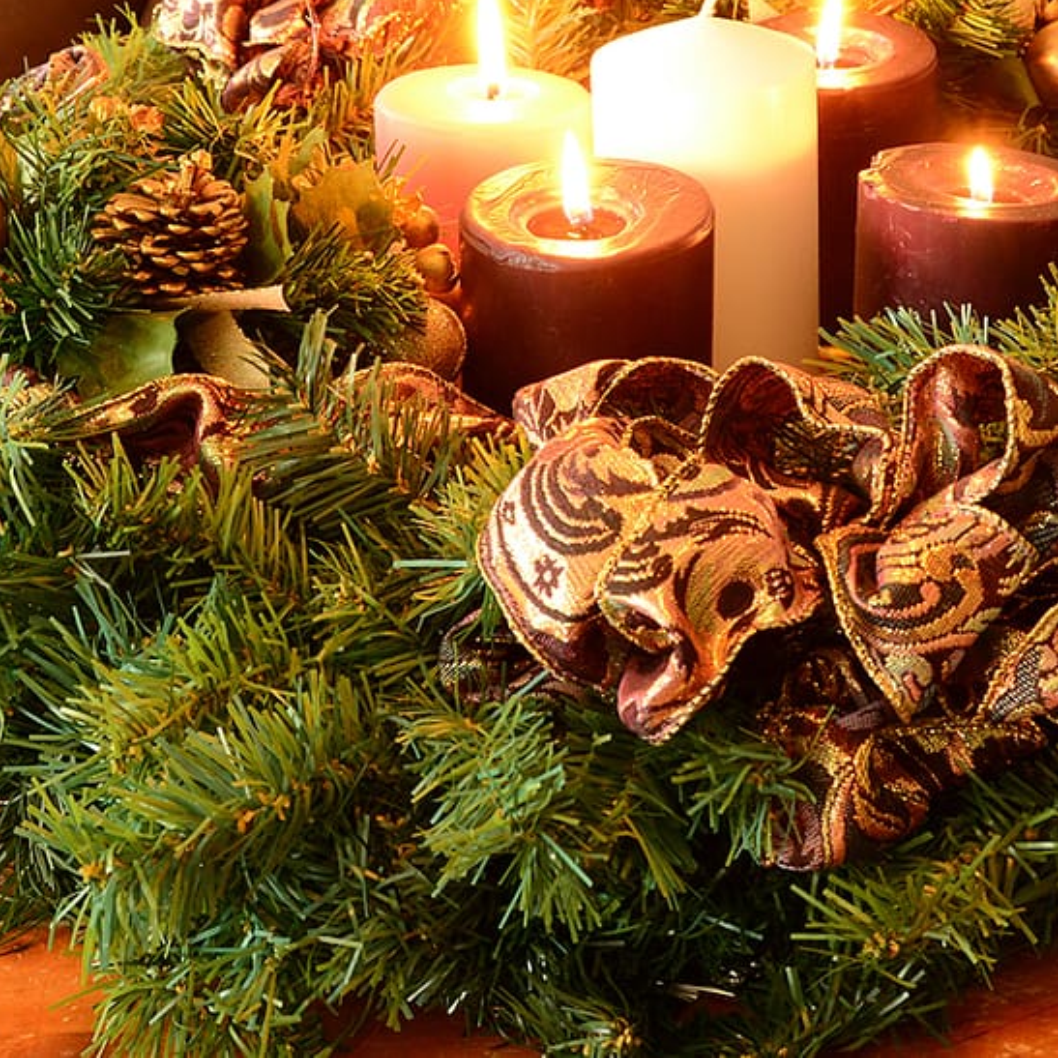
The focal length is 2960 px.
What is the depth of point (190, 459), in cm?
85.3
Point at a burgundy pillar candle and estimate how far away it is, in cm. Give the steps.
Position in the image: (861, 120)
Opposite edges: (832, 325), (873, 12)
Size in pixels = sqrt((873 - 832)**2 + (325 - 12)**2) = 316 px
Actual size ~ 11.3 cm
Depth = focal length * actual size / size in pixels = 2960 * 11.3 / 316 = 105.8 cm
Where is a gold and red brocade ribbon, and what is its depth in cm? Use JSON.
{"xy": [882, 561], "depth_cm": 78.6}
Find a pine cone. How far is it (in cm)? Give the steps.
Position in the image: (176, 231)
Opposite edges: (93, 238), (248, 223)
Size in pixels = sqrt((248 - 93)**2 + (238 - 223)**2) = 156 px
Actual size ~ 4.7 cm
Depth = focal length * actual size / size in pixels = 2960 * 4.7 / 156 = 89.2 cm
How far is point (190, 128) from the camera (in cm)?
97.1
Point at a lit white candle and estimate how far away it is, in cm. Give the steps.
Position in the image: (735, 161)
Opposite edges: (675, 22), (803, 354)
Size in pixels = sqrt((803 - 675)**2 + (354 - 22)**2) = 356 px
Actual size ~ 11.9 cm
Depth = focal length * actual size / size in pixels = 2960 * 11.9 / 356 = 98.9 cm
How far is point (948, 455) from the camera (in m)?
0.818
